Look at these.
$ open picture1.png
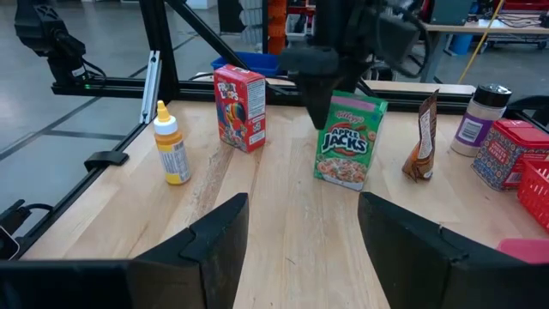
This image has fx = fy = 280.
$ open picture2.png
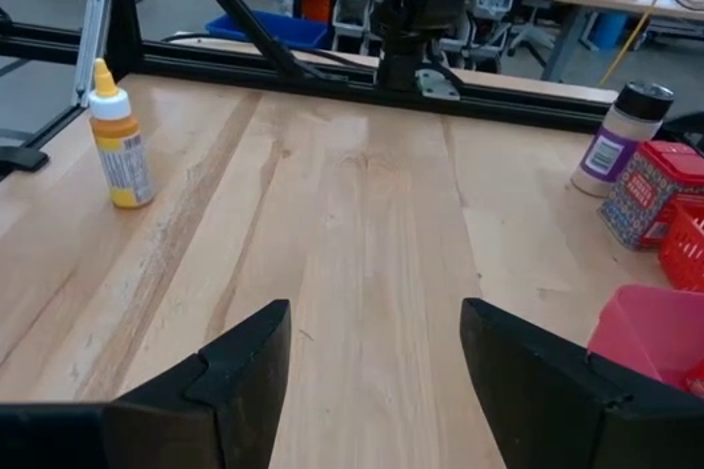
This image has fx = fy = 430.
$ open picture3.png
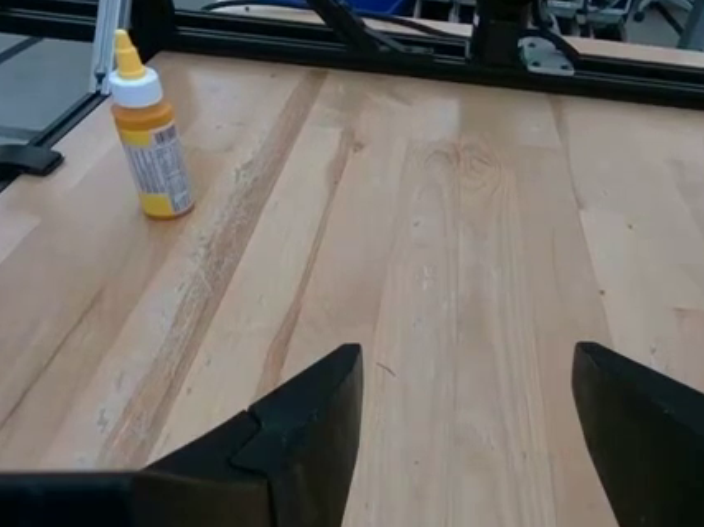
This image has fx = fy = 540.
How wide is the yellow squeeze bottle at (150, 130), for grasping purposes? 3.5 cm wide.
